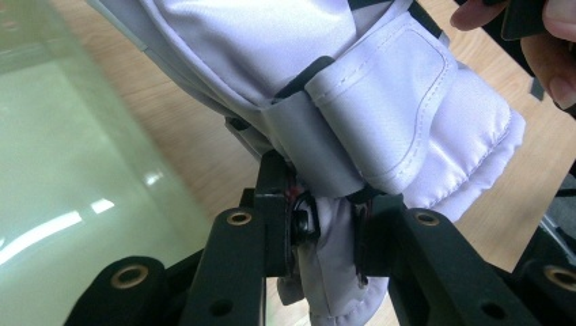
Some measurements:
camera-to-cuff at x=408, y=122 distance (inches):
2.9
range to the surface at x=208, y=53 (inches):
3.1
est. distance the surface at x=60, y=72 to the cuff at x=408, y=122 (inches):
11.0
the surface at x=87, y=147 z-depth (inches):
8.7
